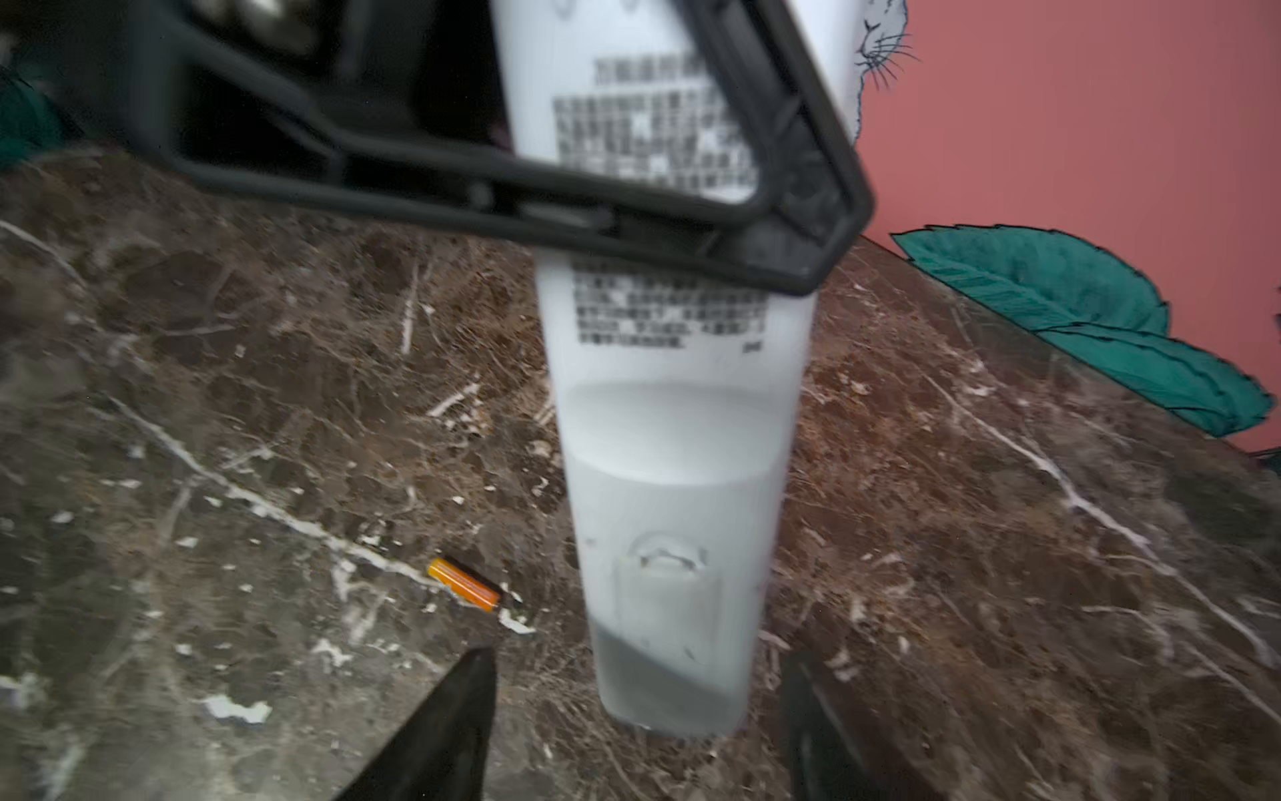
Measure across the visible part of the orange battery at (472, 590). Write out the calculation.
Actual size ≈ 4.5 cm
Edge pixels: (429, 563), (496, 605)
Size in the image = √((496 - 429)² + (605 - 563)²) = 79 px
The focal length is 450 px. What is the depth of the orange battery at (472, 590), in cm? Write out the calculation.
Distance = focal length · actual size / size in the image = 450 · 4.5 / 79 = 25.6 cm
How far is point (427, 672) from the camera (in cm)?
23.9
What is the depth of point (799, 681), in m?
0.083
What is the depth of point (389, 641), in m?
0.243
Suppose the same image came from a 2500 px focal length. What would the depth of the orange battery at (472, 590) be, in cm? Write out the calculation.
Distance = focal length · actual size / size in the image = 2500 · 4.5 / 79 = 142.4 cm
